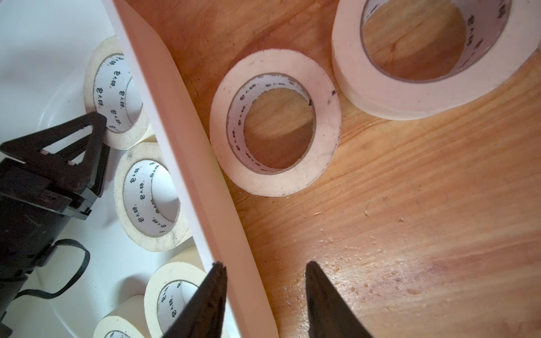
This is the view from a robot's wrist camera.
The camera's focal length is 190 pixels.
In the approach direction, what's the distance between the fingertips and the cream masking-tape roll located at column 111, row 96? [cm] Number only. 18.4
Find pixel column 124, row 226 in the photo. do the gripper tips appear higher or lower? lower
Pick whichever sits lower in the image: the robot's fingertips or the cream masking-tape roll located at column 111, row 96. the robot's fingertips
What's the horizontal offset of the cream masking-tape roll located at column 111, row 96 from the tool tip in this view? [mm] 195 left
